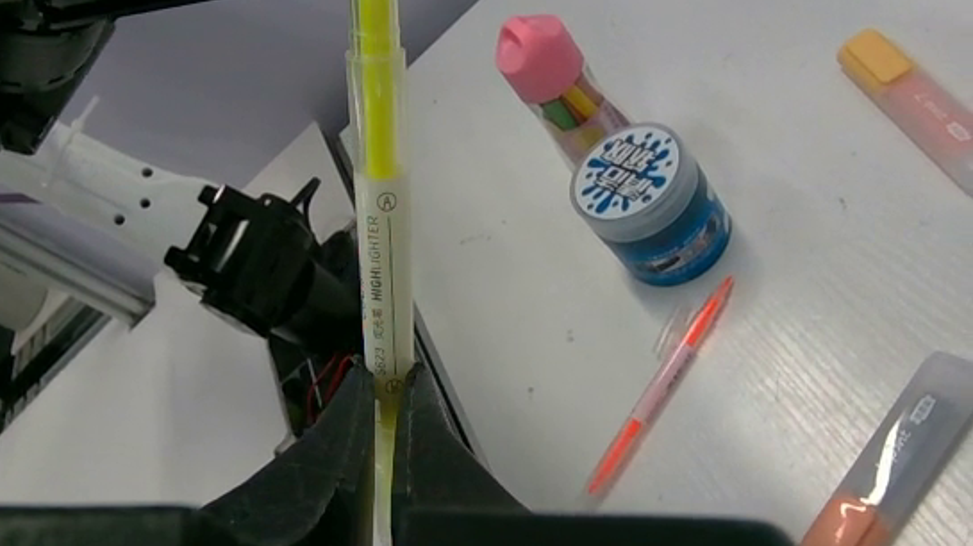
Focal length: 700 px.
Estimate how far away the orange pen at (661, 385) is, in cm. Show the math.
Physical span ≈ 14.0 cm
Edges: (589, 500), (730, 276)
Span in pixels = √((730 - 589)² + (500 - 276)²) = 265 px
Depth = focal length × physical span / span in pixels = 700 × 14.0 / 265 = 37.0 cm
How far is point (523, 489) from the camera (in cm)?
39.2
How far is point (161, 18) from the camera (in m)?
0.644
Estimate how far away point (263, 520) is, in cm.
7.2
